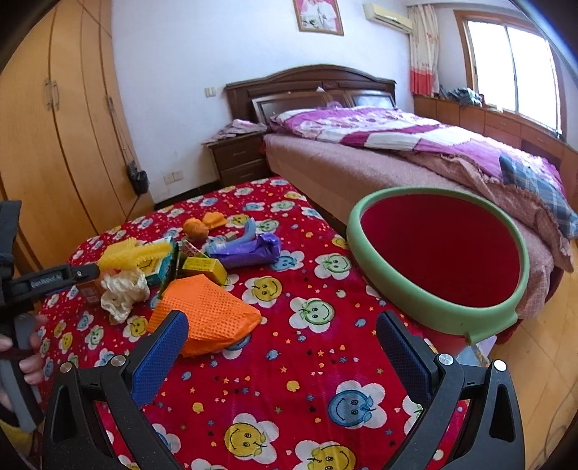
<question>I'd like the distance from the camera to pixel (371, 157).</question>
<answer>Roughly 847 millimetres from the viewpoint.</answer>
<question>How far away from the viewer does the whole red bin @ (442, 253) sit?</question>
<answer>Maybe 309 millimetres.</answer>
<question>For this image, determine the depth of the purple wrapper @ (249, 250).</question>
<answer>I'd estimate 230 millimetres.</answer>
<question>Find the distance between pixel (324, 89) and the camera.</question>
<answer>1802 millimetres from the camera.</answer>
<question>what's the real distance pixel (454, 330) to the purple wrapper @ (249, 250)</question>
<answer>I'd say 212 millimetres.</answer>
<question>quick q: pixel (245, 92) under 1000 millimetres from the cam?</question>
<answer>no</answer>
